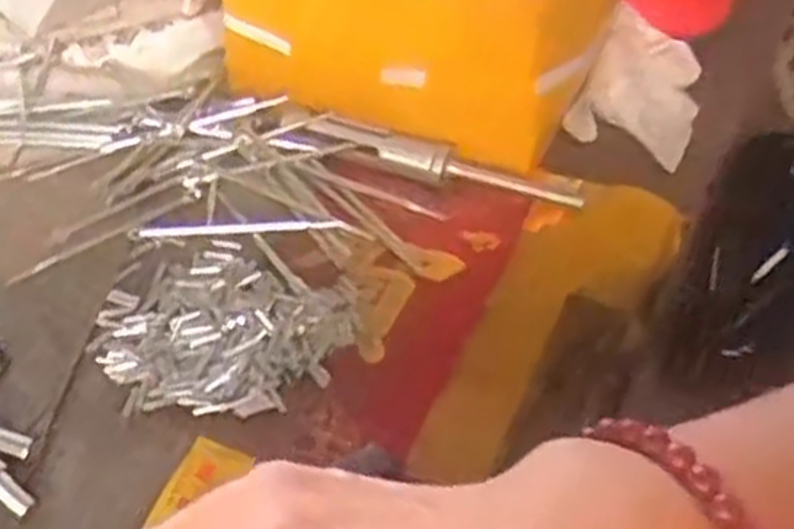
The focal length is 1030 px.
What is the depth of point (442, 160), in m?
0.441
